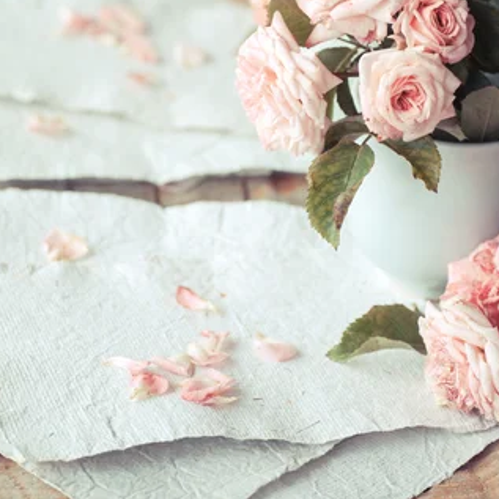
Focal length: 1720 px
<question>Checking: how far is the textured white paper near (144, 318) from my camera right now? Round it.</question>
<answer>roughly 67 centimetres</answer>
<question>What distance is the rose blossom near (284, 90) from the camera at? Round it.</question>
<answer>roughly 61 centimetres</answer>
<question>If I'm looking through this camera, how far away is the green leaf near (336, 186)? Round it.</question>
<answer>roughly 62 centimetres</answer>
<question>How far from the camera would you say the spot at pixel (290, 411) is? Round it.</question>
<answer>roughly 63 centimetres</answer>
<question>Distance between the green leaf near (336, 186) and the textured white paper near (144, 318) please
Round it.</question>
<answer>roughly 10 centimetres</answer>
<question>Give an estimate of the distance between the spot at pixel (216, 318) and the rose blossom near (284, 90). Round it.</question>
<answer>roughly 12 centimetres</answer>
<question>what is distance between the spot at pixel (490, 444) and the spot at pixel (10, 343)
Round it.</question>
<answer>roughly 18 centimetres</answer>
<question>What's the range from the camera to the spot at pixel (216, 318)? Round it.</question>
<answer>roughly 68 centimetres</answer>
